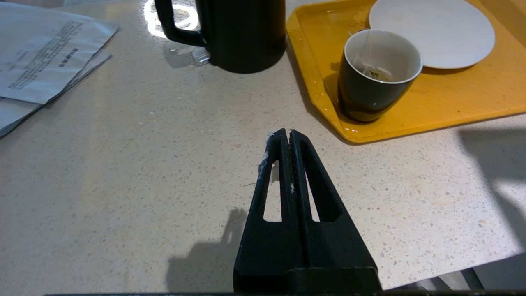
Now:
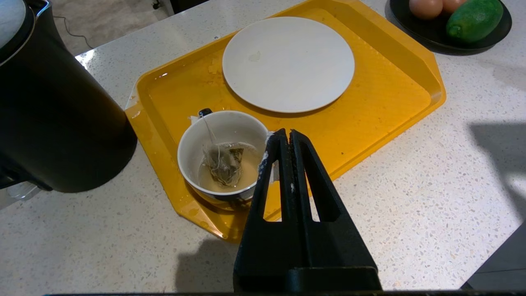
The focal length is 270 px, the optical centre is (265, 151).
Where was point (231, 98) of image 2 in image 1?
hidden
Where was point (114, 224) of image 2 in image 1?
[257, 101]
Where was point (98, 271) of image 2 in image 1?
[239, 127]
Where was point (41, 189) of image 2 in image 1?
[209, 62]
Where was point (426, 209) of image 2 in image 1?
out of view
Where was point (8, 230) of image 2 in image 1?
[183, 81]
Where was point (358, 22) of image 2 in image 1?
[509, 11]
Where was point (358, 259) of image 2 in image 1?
on the gripper
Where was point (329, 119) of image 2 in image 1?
[453, 82]
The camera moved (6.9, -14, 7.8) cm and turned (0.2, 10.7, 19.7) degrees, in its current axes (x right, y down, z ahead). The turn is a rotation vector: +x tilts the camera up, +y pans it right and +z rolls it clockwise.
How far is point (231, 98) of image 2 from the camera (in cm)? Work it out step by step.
Same point in image 1: hidden, so can't triangulate
Depth by eye ≈ 40.2 cm
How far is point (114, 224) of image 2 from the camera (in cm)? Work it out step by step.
Same point in image 1: (257, 101)
Lens distortion: small
With the camera's turn undone = (257, 101) rotated by (-0.2, -10.7, -19.7) degrees = (190, 115)
Disparity in y = 115 - 224 = -109 px
Pixels from centre = 115 - 151 = -36 px
Depth = (focal length * move down - pixels from centre * move ahead) / disparity = (270 * (-14) - (-36) * 7.8) / (-109) = (-3780 - (-280.8)) / (-109) = -3499.2 / (-109) = 32.1 cm
